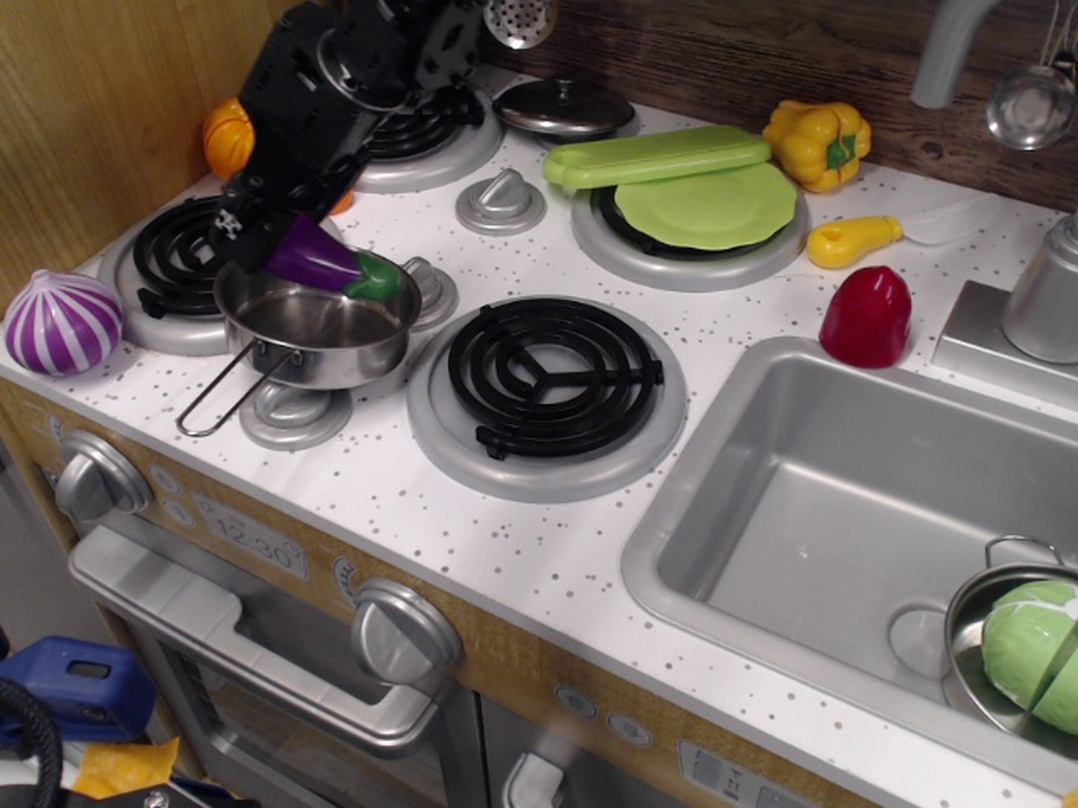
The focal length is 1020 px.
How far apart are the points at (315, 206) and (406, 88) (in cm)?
10.6
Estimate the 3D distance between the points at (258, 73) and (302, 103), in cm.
2.1
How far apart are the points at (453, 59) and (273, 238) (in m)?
0.107
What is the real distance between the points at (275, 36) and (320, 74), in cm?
2.2
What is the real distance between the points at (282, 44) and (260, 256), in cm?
9.0
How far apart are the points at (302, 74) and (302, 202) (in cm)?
10.1
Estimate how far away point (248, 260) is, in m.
0.444
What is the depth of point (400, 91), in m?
0.404
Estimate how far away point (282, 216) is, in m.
0.420
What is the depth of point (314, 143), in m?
0.417
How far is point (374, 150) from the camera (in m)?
0.470
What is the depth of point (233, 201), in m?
0.423
